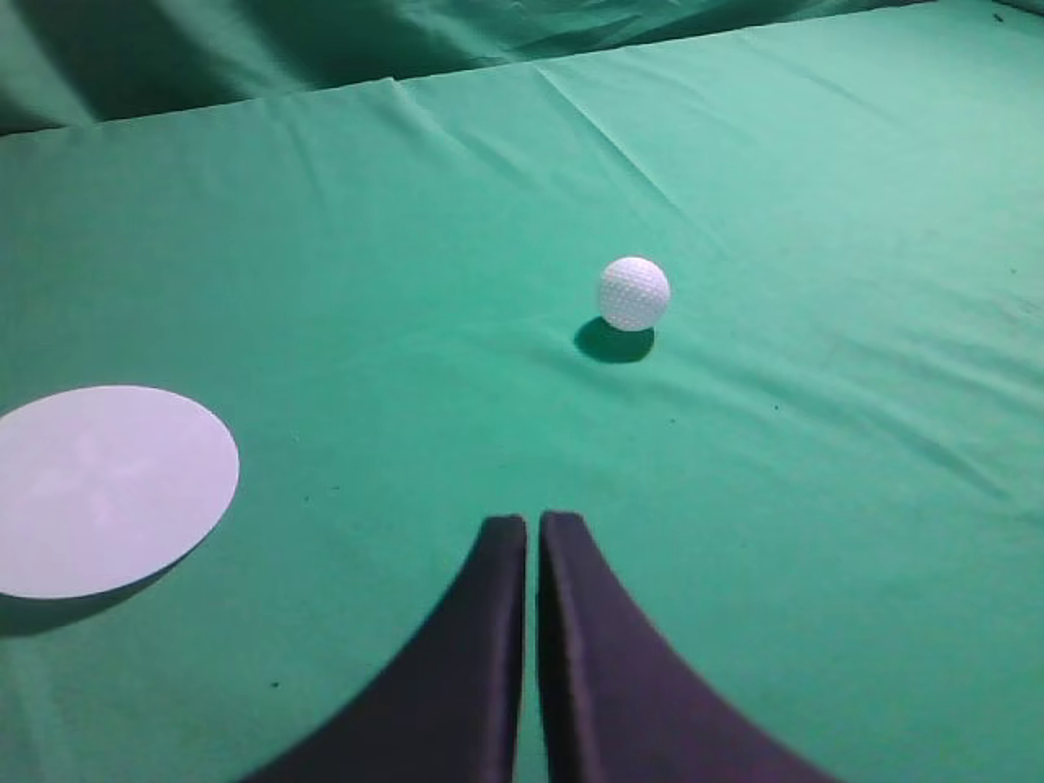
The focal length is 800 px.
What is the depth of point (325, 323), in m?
0.45
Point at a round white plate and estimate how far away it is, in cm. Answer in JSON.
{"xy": [118, 473], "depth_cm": 35.8}
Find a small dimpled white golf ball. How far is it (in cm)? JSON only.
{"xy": [637, 289], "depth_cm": 41.7}
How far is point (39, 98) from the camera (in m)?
0.64
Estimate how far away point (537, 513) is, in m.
0.35
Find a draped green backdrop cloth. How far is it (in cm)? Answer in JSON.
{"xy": [356, 268], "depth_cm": 49.2}
